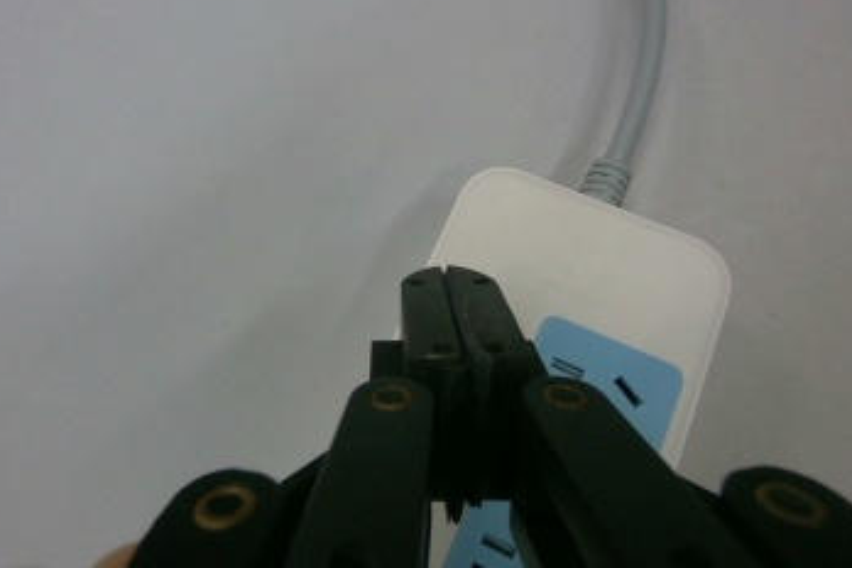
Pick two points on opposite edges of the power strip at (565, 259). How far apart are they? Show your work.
Physical size ~ 7.4 cm
Opposite edges: (467, 184), (706, 368)
Apparent size = sqrt((706 - 467)**2 + (368 - 184)**2) = 302 px
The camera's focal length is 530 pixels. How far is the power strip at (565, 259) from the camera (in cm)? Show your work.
Distance from the camera = focal length * physical size / apparent size = 530 * 7.4 / 302 = 13.0 cm
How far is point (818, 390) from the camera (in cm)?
15.0
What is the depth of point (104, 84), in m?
0.19
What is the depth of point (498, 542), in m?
0.11
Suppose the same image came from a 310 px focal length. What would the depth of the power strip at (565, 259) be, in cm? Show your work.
Distance from the camera = focal length * physical size / apparent size = 310 * 7.4 / 302 = 7.6 cm
